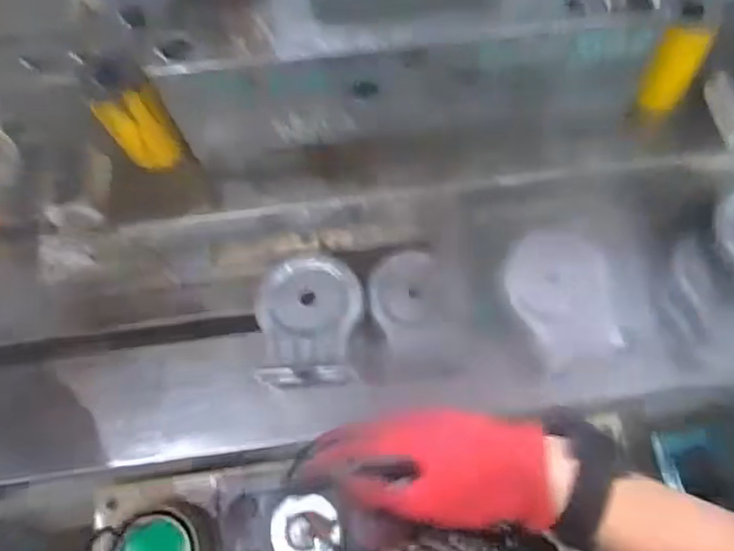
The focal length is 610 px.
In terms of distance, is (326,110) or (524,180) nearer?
(326,110)

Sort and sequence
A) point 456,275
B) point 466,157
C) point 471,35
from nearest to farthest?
point 471,35
point 466,157
point 456,275

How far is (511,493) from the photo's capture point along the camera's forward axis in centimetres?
32.0

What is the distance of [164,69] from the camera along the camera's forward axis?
1.429 feet

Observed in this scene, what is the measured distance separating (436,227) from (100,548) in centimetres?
44.2

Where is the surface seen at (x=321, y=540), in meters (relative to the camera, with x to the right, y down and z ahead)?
(-0.044, 0.259, 0.604)

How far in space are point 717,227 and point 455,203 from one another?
254mm

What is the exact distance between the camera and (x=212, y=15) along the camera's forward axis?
1.499ft

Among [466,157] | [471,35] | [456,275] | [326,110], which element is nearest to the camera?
[471,35]

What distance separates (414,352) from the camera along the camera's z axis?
1.981ft

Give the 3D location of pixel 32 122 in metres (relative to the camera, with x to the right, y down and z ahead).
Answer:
(-0.369, -0.170, 0.709)

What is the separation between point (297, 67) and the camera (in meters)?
0.45

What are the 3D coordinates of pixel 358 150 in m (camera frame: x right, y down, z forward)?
(-0.007, -0.106, 0.521)

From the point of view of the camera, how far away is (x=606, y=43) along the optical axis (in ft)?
1.49

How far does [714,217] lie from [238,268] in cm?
47.7

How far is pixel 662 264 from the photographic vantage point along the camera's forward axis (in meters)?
0.58

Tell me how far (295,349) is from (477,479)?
25.9 centimetres

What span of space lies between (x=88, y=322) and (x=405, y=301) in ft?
1.07

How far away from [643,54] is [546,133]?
99mm

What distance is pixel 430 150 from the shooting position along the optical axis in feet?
1.72

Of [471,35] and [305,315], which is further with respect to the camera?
[305,315]

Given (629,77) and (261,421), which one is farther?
(261,421)

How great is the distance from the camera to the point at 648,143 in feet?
1.79
